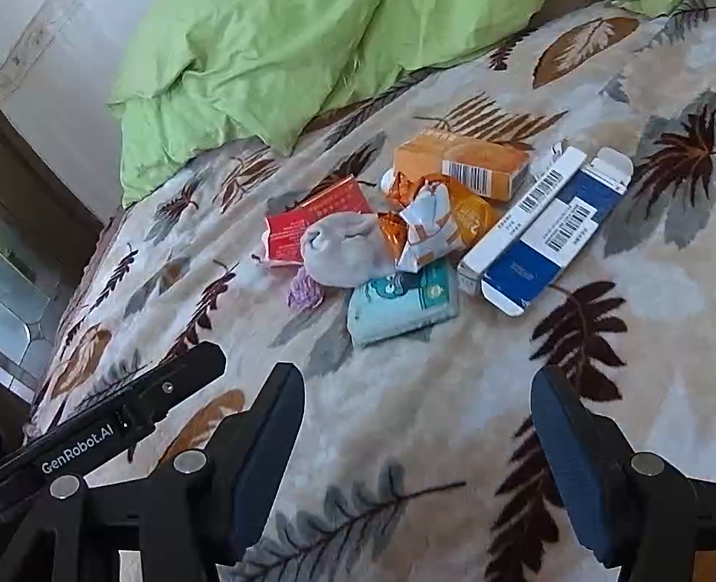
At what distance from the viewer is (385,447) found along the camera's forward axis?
0.857 feet

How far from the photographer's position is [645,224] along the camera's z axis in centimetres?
25.0

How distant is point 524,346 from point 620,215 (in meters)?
0.114

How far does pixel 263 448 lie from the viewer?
0.300 ft

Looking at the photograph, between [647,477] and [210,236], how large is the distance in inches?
21.97

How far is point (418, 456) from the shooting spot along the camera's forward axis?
24.5 cm

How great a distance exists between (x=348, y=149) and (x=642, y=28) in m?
0.380

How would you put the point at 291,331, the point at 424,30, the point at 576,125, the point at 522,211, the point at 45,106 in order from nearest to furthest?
the point at 522,211 < the point at 576,125 < the point at 291,331 < the point at 424,30 < the point at 45,106

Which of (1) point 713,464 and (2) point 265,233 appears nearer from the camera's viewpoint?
(1) point 713,464

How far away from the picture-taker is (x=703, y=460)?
15.4 cm

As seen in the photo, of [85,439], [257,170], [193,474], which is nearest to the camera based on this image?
[193,474]

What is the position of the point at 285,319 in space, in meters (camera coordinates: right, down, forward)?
(-0.063, 0.025, 0.392)

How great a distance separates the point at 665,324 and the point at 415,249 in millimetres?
157

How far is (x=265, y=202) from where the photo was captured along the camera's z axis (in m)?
0.535

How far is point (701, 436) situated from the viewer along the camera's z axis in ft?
0.529

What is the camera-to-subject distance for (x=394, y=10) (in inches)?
21.25

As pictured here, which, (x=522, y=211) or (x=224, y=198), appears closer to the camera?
(x=522, y=211)

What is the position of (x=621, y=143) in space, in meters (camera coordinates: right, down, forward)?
(0.203, -0.113, 0.298)

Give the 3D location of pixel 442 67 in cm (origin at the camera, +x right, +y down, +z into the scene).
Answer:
(10.7, -29.7, 54.7)

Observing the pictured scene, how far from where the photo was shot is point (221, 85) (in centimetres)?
60.6

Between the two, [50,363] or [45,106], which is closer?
[50,363]

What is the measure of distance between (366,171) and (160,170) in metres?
0.491

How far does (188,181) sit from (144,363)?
0.367 meters
